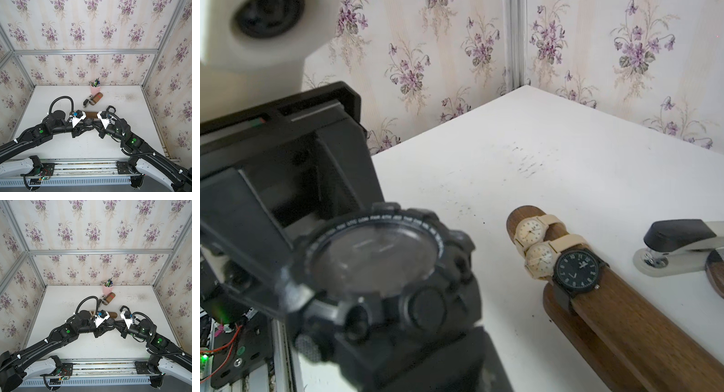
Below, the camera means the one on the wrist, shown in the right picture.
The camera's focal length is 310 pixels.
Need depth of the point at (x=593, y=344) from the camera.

0.336 metres

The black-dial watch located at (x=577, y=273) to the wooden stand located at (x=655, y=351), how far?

0.078 metres

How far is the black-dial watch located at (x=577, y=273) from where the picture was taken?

0.315 metres

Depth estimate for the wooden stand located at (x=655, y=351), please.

0.264 metres

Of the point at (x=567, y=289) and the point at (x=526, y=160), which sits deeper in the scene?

The point at (x=526, y=160)

